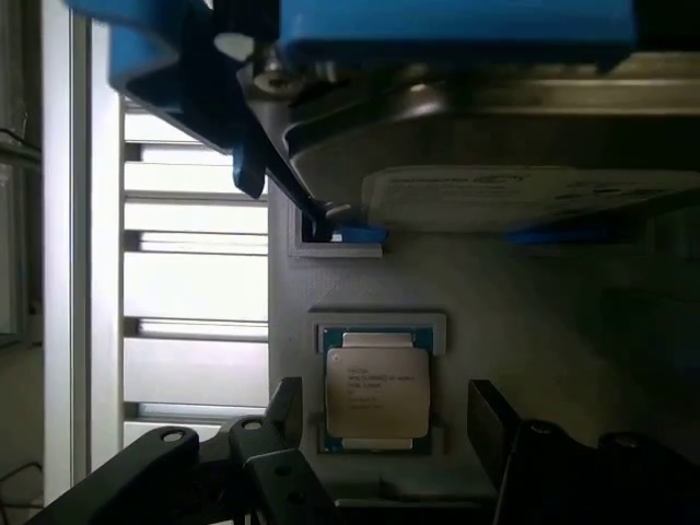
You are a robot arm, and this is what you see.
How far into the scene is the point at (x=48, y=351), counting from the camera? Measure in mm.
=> 194
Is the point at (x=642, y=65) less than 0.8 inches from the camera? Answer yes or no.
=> No.
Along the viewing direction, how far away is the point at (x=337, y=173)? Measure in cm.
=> 7
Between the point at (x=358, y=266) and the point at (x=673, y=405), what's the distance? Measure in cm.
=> 15
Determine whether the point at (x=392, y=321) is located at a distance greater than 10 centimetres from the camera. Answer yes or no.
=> Yes.
